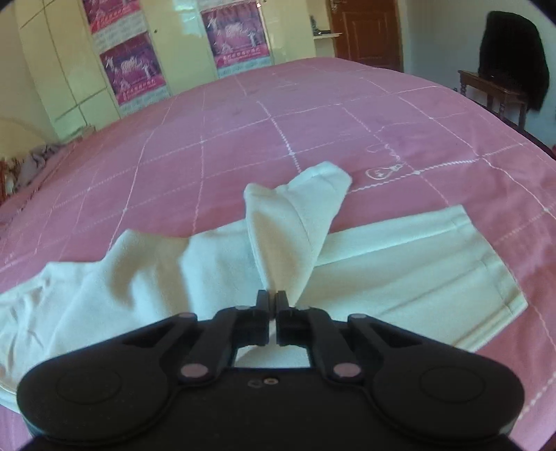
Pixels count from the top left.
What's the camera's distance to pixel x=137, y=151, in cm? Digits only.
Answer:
56.6
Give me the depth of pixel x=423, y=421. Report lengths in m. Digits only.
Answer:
0.035
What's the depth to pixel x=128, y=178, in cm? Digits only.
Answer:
47.9
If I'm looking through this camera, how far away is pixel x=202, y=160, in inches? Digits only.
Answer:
17.5
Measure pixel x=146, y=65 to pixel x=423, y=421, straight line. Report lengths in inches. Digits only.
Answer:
78.6
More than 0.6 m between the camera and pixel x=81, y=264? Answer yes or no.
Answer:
No.
